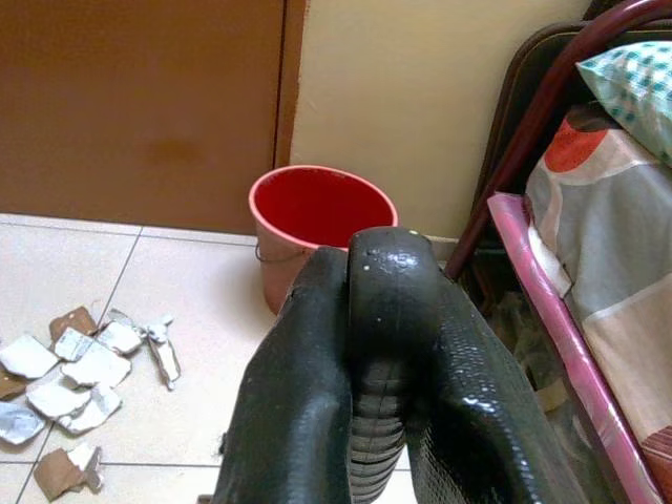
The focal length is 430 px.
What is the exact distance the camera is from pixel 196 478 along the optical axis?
2.478 feet

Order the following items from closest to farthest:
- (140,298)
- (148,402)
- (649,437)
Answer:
(649,437) → (148,402) → (140,298)

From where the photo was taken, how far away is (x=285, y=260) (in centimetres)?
85.6

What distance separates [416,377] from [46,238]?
1275 mm

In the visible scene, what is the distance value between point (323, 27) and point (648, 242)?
682mm

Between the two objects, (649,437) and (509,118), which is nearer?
(649,437)

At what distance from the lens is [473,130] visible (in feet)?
3.27

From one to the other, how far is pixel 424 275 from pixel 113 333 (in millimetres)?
988

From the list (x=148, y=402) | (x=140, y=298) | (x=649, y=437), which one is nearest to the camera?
(x=649, y=437)

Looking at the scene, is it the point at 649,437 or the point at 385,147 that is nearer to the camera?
the point at 649,437

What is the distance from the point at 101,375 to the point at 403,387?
0.94m

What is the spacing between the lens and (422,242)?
2.91 inches

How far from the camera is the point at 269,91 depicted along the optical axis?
93.0 cm

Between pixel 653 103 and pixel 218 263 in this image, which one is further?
pixel 218 263

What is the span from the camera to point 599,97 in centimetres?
72.6

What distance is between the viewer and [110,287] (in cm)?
101.6

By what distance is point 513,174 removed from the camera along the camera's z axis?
0.92 metres

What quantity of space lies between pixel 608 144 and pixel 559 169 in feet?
0.34

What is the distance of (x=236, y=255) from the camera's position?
1.15 m

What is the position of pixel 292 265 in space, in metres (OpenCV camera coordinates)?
(-0.088, 0.037, 0.855)

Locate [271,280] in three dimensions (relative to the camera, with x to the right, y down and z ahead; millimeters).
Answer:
(-143, 74, 935)

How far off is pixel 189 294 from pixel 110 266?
217mm

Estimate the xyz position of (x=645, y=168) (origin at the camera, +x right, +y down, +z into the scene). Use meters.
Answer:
(0.459, -0.116, 0.633)
